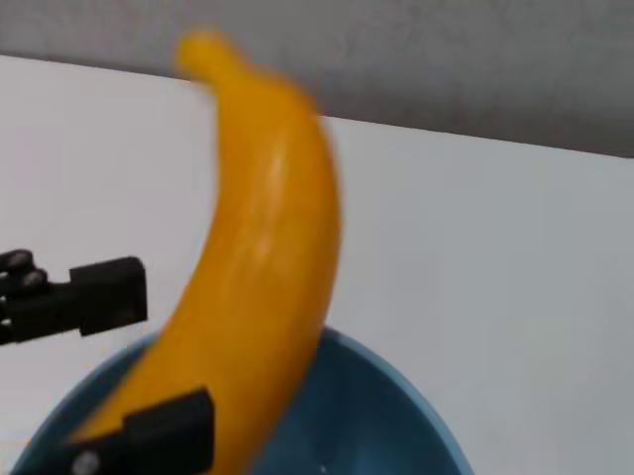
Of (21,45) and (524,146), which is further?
(21,45)

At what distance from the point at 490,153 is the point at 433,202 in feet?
0.248

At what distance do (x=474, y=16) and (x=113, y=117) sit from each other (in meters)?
0.356

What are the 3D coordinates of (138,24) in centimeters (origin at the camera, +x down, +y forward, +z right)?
(-22.4, 62.9, -19.3)

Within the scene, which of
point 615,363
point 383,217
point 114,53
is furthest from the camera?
point 114,53

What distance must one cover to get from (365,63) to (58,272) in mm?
325

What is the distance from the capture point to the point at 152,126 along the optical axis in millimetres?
586

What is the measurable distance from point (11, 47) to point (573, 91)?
653mm

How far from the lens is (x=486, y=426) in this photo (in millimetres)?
328

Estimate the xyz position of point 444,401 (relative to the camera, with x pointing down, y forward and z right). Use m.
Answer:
(0.092, 0.342, 0.068)

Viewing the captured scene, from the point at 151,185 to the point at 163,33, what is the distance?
197 mm

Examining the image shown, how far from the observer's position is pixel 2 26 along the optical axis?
28.67 inches

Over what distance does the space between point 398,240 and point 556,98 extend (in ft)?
0.654

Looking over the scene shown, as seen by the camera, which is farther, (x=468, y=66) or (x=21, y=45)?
(x=21, y=45)

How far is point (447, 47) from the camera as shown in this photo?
52.0cm

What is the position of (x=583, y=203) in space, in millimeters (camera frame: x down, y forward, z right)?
(-26, 441, 190)

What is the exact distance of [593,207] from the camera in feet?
1.436

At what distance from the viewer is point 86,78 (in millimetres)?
672

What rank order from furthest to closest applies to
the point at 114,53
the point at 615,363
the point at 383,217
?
the point at 114,53 > the point at 383,217 > the point at 615,363

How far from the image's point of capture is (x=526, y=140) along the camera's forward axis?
54.5 cm

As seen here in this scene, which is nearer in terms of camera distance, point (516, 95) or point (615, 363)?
point (615, 363)

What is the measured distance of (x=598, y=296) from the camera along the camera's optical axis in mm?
381

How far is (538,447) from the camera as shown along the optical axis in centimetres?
31.7
